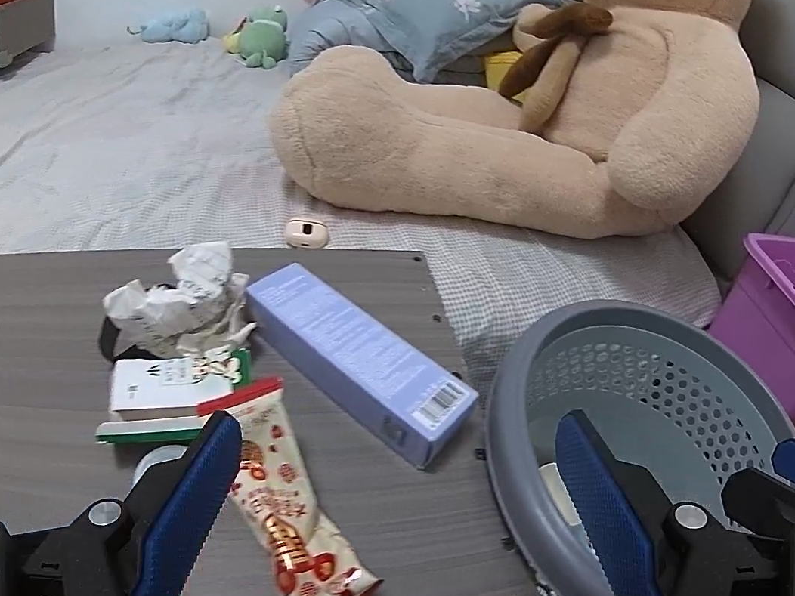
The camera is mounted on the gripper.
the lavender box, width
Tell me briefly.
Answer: It measures about 5.3 cm.
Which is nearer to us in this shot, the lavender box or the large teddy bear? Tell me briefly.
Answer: The closer one is the lavender box.
